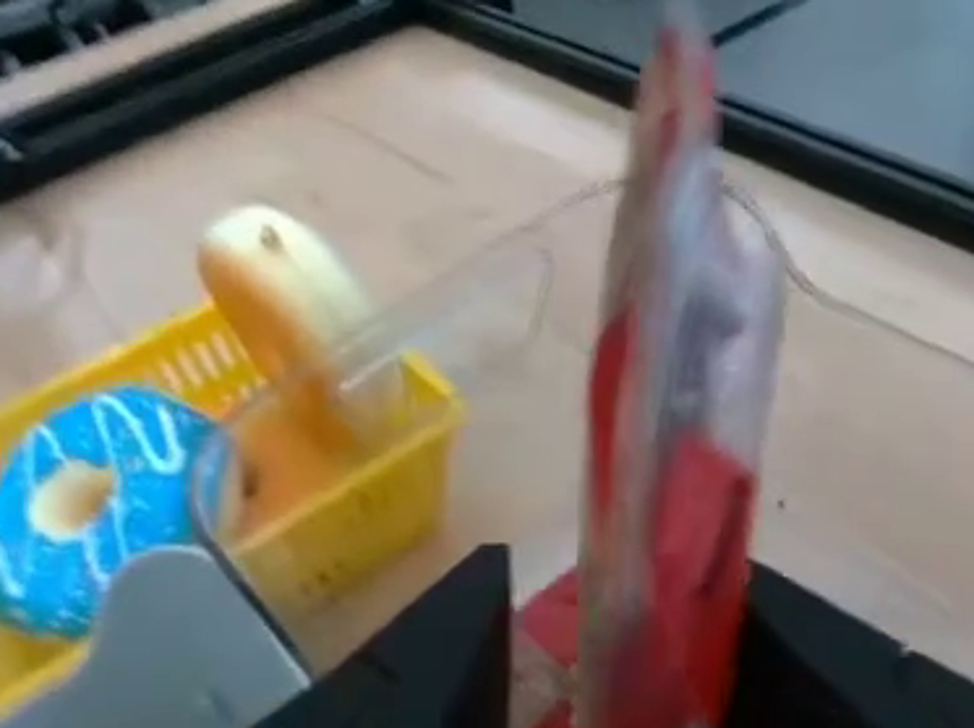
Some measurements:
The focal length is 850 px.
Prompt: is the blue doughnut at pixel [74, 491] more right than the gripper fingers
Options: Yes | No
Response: No

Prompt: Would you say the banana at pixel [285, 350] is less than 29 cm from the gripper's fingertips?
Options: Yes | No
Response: Yes

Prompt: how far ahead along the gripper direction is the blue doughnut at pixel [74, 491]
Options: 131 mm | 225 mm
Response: 131 mm

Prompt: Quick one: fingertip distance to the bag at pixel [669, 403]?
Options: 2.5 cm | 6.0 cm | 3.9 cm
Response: 3.9 cm

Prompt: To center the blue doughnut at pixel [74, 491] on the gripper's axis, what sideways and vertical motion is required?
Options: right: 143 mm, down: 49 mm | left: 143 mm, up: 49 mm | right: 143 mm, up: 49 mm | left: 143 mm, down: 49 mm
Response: left: 143 mm, down: 49 mm

